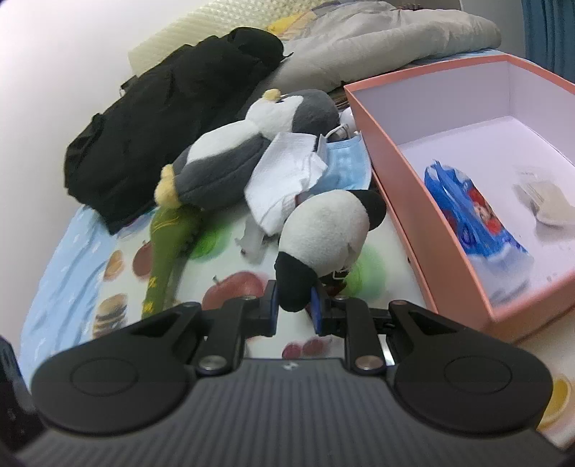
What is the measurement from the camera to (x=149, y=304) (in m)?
0.290

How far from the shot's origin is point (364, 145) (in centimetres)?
30.8

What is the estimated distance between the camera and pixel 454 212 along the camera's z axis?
0.637 ft

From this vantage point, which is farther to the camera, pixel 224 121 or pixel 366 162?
pixel 224 121

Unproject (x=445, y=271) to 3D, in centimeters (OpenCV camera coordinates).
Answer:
(9.1, 2.9, 13.8)

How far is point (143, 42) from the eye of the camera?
137.6 cm

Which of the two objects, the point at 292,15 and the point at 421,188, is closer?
the point at 421,188

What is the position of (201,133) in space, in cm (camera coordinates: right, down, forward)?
(-18.4, -18.2, 49.9)

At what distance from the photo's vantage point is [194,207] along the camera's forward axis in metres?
0.395

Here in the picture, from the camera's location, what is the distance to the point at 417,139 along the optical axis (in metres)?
0.379

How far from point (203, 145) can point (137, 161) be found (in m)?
0.234

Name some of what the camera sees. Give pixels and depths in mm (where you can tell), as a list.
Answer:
- pink box (406, 187)
- black bag (173, 108): 509 mm
- grey quilt (377, 40): 516 mm
- blue face mask (345, 165): 320 mm
- blue packet (474, 216): 177 mm
- panda plush (323, 230): 141 mm

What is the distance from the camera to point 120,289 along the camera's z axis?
39.2 cm

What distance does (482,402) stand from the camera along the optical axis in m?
0.035

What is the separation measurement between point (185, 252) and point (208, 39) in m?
0.488

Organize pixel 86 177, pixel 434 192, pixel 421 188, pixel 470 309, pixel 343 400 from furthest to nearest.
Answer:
pixel 86 177 > pixel 434 192 > pixel 421 188 > pixel 470 309 > pixel 343 400

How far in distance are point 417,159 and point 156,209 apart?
510 mm

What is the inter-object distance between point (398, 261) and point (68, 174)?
755mm
